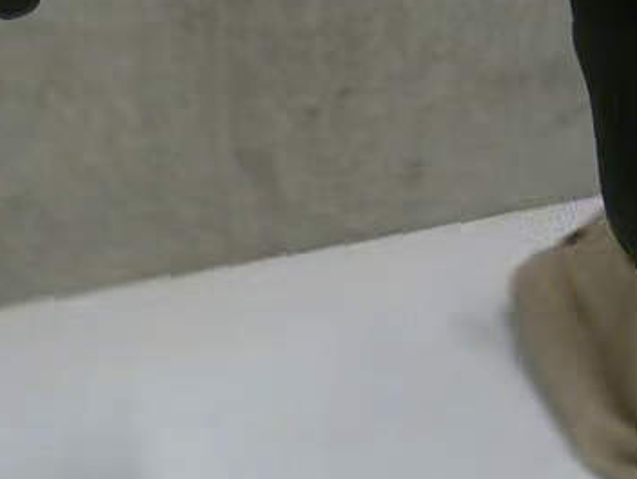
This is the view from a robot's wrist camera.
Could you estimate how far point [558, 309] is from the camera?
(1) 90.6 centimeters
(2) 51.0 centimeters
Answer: 2
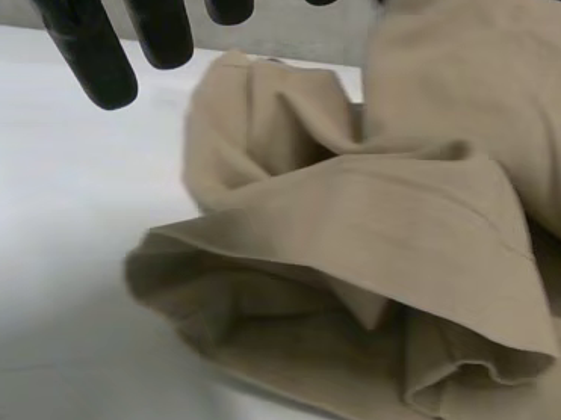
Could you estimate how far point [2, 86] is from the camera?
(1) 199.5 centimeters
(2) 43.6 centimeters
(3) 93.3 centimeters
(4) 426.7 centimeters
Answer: 2
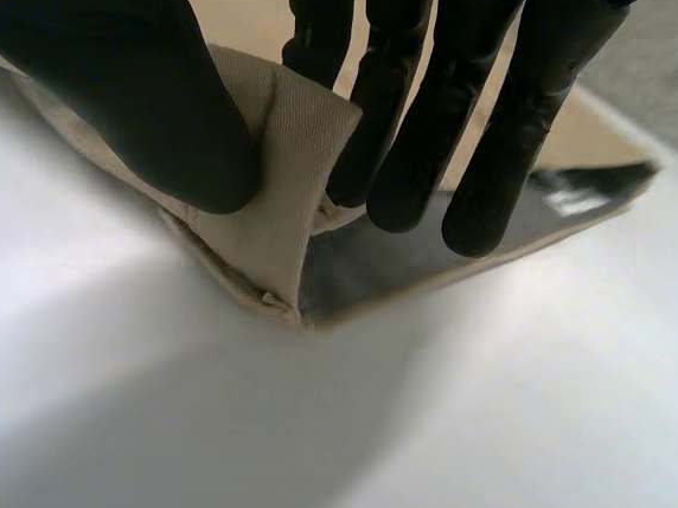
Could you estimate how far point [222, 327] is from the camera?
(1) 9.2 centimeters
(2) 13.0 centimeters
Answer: 2
